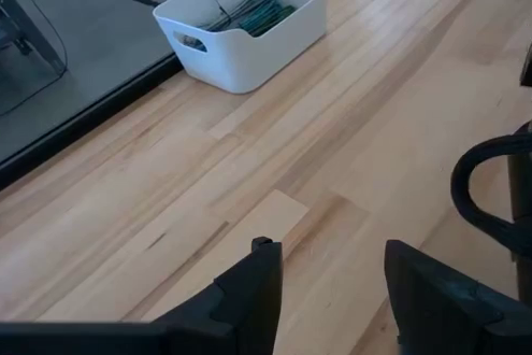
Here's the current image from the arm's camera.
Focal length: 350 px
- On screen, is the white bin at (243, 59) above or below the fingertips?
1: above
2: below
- 1
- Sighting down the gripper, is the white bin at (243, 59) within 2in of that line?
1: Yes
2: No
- 2
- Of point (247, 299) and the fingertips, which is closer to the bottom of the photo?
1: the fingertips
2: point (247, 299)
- 2
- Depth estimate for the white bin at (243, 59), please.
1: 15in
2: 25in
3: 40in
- 1
